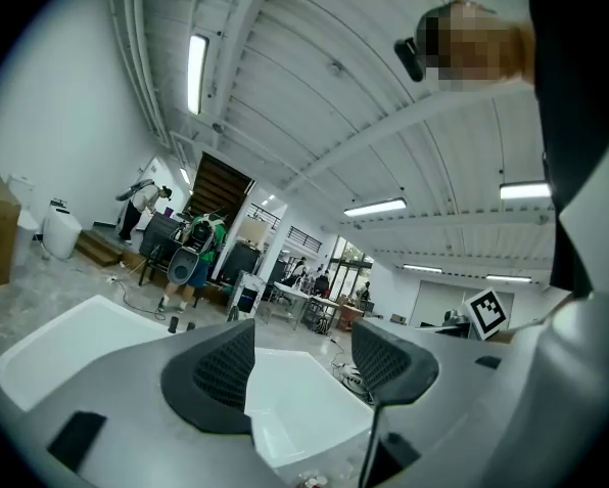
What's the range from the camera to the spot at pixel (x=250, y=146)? Approx. 2555 mm.
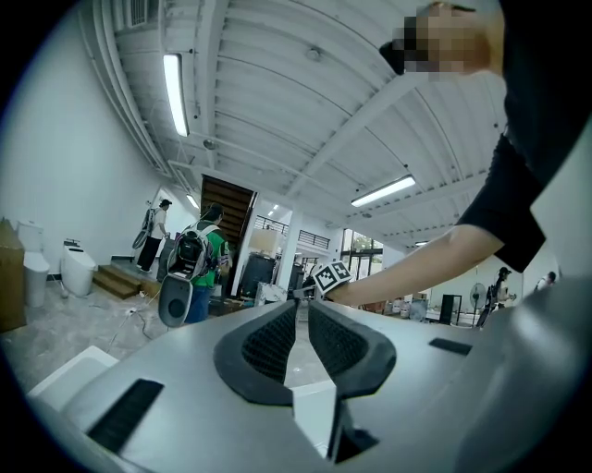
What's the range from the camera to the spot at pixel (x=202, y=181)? Approx. 2885 mm.
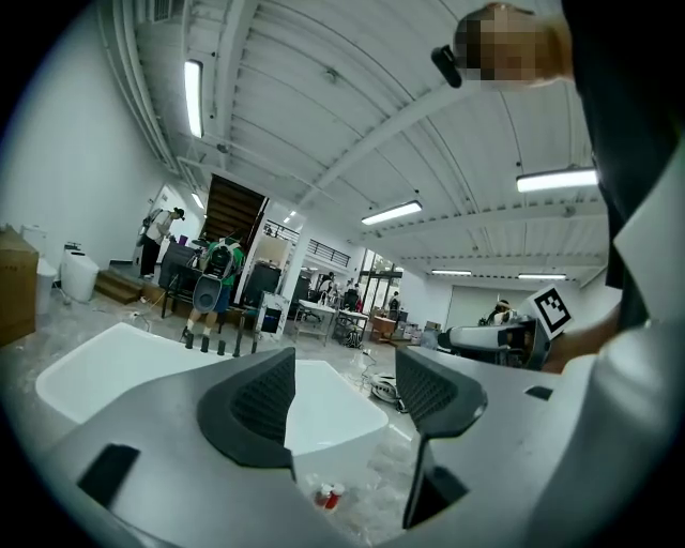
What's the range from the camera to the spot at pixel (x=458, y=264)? Approx. 4023 mm.
